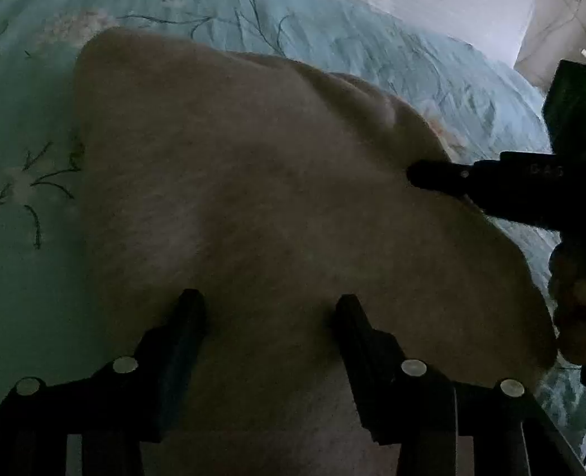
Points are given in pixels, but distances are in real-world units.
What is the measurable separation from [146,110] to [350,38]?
335 mm

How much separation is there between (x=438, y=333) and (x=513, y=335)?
57mm

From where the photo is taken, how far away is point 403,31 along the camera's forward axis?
47.8cm

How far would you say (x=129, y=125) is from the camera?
0.457ft

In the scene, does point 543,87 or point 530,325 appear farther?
point 543,87

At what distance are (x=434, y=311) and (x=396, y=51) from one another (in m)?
0.396

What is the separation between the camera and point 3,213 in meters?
0.130

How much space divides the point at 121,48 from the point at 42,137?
7.1 cm

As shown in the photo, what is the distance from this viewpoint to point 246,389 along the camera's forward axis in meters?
0.103

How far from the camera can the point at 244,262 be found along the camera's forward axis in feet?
0.419

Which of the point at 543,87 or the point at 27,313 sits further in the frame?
the point at 543,87

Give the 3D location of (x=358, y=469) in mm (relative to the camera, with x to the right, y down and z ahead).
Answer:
(24, 80, 99)

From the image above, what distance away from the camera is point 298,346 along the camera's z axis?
11.6 cm

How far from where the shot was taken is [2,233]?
0.125 meters

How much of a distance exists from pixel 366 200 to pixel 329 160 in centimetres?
2.8

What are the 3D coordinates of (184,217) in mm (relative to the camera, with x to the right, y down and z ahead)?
(-42, -8, 129)

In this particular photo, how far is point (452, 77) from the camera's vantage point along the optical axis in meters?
0.443

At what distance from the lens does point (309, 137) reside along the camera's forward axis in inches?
7.09

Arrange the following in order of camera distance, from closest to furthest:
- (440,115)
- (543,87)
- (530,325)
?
1. (530,325)
2. (440,115)
3. (543,87)

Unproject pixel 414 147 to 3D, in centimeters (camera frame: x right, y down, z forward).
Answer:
(8.0, -5.8, 21.1)

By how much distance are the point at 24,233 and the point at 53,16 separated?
0.736ft

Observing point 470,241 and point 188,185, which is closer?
point 188,185

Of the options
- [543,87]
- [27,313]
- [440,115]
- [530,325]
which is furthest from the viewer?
[543,87]
